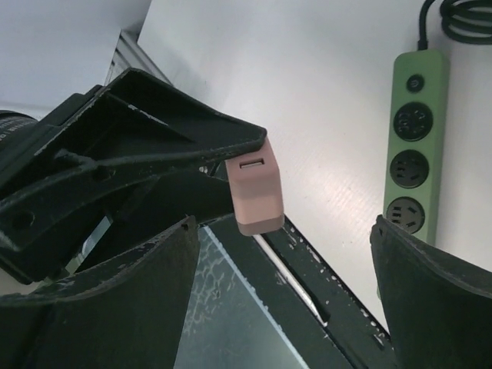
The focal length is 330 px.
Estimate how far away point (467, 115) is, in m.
0.31
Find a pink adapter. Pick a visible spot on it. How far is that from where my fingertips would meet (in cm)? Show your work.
Where the fingertips would meet: pixel (285, 222), depth ≈ 14.9 cm
Pink adapter: pixel (253, 168), depth ≈ 16.6 cm
Forward = object depth − fingertip depth = 16.6 − 14.9 = 1.7 cm
Right of the fingertips ≈ -1.6 cm
Down from the fingertips ≈ -2.5 cm
Distance = √(forward² + right² + down²) = √(1.7² + (-1.6)² + (-2.5)²) = 3.4 cm
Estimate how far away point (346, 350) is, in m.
0.39
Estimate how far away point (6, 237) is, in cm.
12.1
